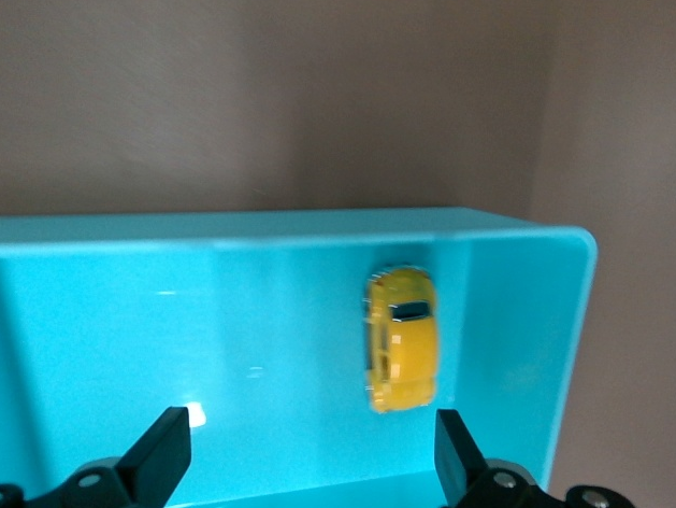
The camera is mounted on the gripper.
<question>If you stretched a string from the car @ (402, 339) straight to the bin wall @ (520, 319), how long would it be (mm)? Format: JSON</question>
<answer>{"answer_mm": 71}</answer>
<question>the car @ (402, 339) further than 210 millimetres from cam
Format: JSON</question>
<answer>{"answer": true}</answer>
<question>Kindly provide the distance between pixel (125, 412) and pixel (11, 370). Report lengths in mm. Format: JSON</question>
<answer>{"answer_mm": 71}</answer>
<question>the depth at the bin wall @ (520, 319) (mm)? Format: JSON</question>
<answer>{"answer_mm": 244}</answer>
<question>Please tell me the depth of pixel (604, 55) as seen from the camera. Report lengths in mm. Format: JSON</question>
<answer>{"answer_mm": 271}</answer>
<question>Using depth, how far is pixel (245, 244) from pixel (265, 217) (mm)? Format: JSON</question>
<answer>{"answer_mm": 69}</answer>
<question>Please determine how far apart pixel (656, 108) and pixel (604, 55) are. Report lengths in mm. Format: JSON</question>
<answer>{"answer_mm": 58}</answer>
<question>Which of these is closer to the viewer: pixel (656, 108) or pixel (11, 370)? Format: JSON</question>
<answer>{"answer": "pixel (11, 370)"}</answer>
